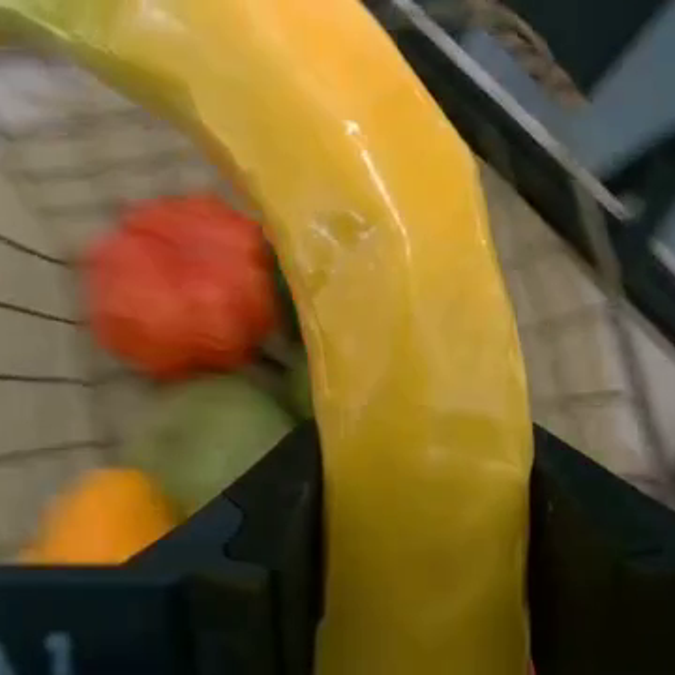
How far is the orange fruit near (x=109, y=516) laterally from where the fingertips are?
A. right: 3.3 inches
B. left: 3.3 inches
B
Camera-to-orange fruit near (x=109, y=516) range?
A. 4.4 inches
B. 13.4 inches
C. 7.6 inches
C
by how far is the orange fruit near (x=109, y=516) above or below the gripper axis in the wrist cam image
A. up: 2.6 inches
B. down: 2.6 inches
B
